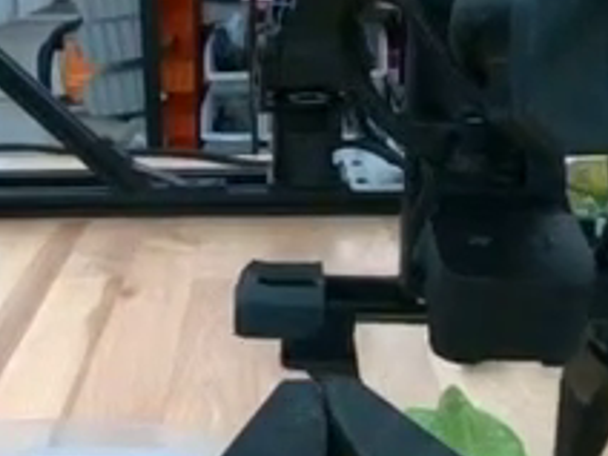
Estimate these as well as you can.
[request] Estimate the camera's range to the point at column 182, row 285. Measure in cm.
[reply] Roughly 57.7 centimeters.
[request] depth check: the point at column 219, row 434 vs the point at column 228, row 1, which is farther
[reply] The point at column 228, row 1.
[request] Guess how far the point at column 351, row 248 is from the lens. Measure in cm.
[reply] Roughly 64.4 centimeters.
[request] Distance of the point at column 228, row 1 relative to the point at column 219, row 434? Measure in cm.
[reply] Roughly 208.9 centimeters.
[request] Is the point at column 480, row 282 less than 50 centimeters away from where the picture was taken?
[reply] Yep.
